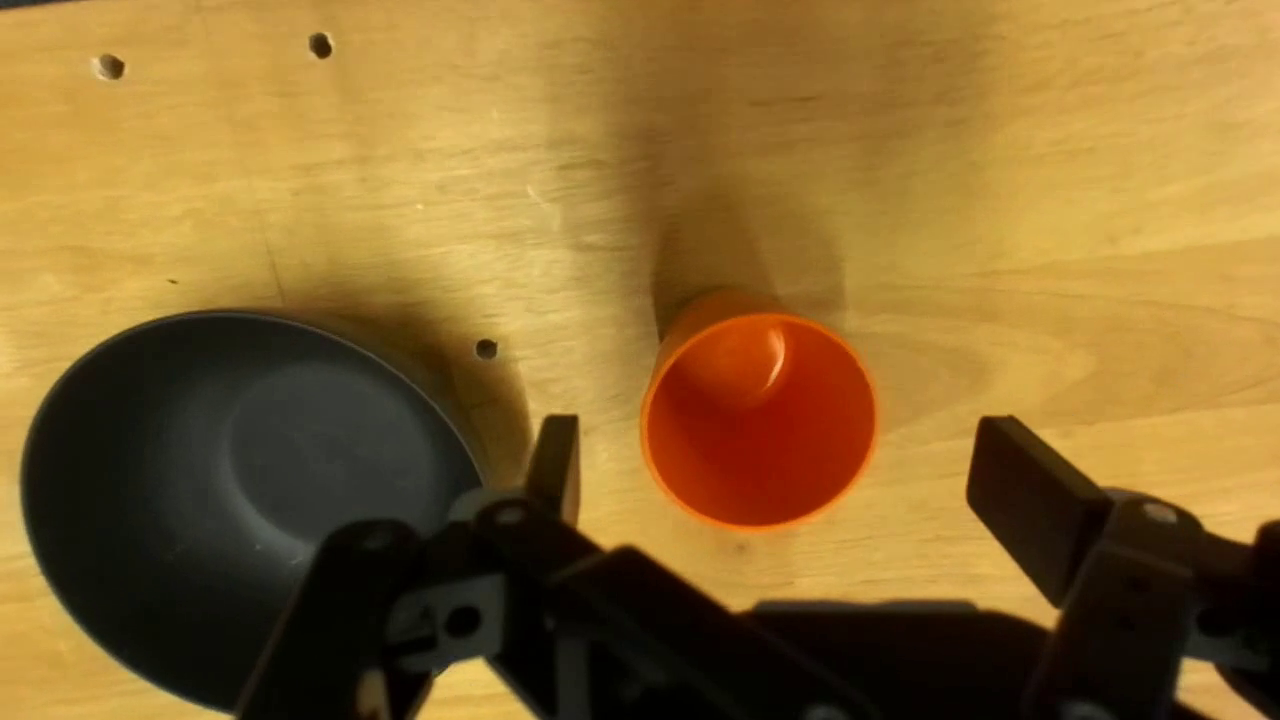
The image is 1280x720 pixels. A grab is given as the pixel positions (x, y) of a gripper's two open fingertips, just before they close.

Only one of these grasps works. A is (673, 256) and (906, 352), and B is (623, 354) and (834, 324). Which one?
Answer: B

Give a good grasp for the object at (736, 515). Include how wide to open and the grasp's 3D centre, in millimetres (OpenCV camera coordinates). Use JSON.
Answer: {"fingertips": [[631, 386], [831, 310]], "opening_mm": 90, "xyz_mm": [37, -6, 311]}

